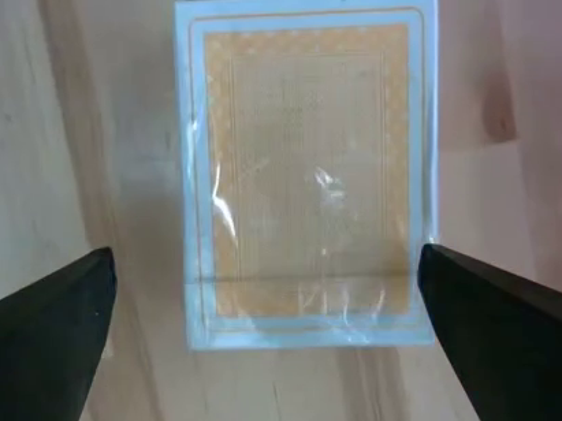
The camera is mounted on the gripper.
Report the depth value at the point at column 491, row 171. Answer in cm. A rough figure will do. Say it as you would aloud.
fifteen centimetres
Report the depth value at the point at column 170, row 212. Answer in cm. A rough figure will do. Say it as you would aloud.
fourteen centimetres
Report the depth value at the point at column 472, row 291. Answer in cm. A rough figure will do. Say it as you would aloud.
nine centimetres
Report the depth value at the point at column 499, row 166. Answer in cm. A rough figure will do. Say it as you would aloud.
fifteen centimetres
